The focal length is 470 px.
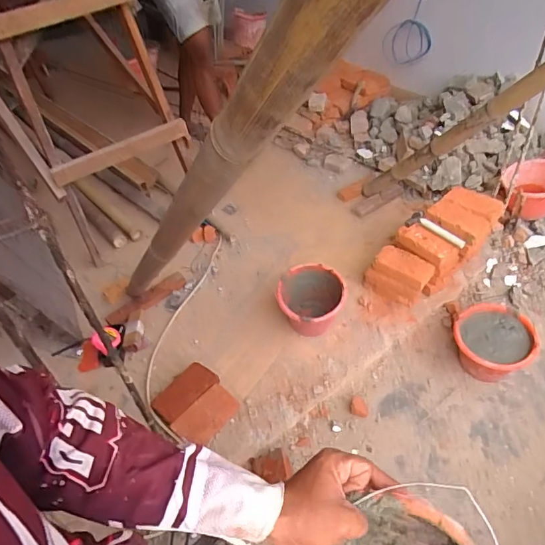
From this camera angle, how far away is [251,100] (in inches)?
16.03

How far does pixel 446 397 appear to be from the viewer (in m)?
1.54

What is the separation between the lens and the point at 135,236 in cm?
236.9

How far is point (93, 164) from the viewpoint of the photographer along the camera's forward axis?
1.83 metres

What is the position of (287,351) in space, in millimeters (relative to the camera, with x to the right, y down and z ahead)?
(55, 298, 1756)

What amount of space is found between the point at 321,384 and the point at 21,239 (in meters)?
1.24

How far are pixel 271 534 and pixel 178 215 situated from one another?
0.49 m

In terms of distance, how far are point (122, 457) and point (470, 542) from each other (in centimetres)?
31.3

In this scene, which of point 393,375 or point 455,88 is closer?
point 393,375

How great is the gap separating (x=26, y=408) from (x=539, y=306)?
1.91 meters

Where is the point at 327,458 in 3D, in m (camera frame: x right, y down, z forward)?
(0.053, 0.178, 0.445)

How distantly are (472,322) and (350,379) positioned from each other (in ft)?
1.50

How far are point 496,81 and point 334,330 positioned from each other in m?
1.56

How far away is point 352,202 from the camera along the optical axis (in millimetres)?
2381

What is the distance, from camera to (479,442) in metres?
1.46

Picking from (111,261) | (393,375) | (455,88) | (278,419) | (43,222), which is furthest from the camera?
(455,88)

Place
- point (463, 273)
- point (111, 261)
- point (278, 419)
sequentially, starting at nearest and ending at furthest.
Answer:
point (278, 419)
point (463, 273)
point (111, 261)

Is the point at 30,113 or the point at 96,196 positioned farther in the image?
the point at 96,196

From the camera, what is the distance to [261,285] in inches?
76.67

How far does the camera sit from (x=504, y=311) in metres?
1.58

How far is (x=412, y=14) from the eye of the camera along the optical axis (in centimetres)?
251.8

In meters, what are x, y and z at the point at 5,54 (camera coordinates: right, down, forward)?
(-0.902, -0.739, 1.575)

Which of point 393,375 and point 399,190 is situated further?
point 399,190
